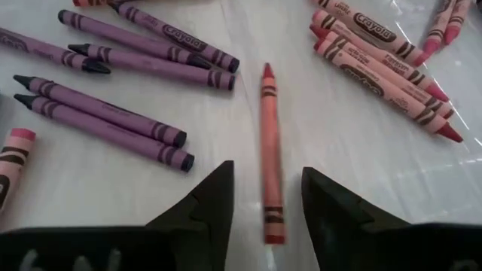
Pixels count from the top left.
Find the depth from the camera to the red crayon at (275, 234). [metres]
0.101 m
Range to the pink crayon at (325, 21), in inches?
5.6 in
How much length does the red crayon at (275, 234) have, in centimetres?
9.2 cm
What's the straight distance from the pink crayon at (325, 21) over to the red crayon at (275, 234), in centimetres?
12.1 cm
